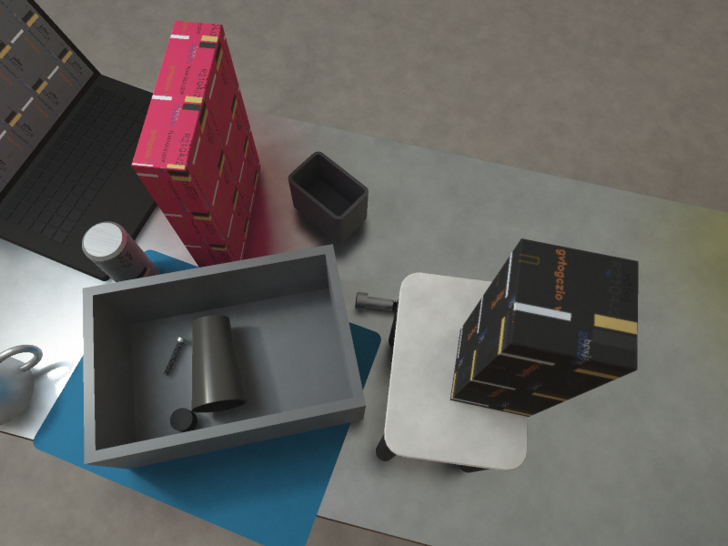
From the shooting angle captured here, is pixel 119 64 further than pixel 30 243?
Yes

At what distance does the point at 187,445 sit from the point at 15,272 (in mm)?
401

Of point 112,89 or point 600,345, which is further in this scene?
point 112,89

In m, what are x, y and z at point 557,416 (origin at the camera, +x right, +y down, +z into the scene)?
(0.255, 0.189, 0.708)

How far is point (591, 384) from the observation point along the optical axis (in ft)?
1.180

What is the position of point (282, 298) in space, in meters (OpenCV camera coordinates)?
(-0.115, 0.035, 0.757)

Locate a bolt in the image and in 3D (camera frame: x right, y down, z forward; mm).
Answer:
(175,354), at (-251, 108, 713)

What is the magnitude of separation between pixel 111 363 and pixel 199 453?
156 millimetres

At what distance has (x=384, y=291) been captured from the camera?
769 millimetres

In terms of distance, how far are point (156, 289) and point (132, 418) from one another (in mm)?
173

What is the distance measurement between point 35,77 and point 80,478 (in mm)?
1038

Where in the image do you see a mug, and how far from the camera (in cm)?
(16, 380), 66.9 cm

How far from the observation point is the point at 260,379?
2.339ft

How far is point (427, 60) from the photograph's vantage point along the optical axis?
6.393 feet

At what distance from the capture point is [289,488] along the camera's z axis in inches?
26.21

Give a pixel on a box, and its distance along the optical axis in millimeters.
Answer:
[548, 329], 320 millimeters

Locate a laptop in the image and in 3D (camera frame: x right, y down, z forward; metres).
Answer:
(64, 142), at (-0.468, -0.204, 0.837)

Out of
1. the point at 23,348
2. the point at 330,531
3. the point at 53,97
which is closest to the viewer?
the point at 23,348

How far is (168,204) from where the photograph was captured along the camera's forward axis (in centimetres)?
58.4

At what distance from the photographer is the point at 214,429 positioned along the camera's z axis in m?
0.575

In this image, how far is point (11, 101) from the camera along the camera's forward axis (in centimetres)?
78.1
